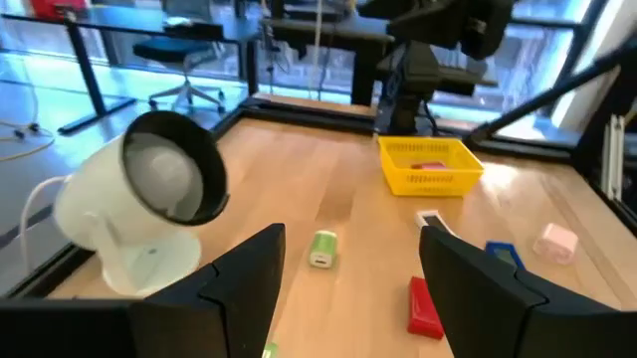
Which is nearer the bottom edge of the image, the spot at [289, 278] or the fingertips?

The spot at [289, 278] is closer to the bottom edge than the fingertips.

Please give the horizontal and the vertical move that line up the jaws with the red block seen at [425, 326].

Move 0.09 m right and 0.19 m down to align with the red block seen at [425, 326].

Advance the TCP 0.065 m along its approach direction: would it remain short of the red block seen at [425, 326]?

Yes.

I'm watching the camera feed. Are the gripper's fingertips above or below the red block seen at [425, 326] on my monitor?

The gripper's fingertips appear above the red block seen at [425, 326] in the image.

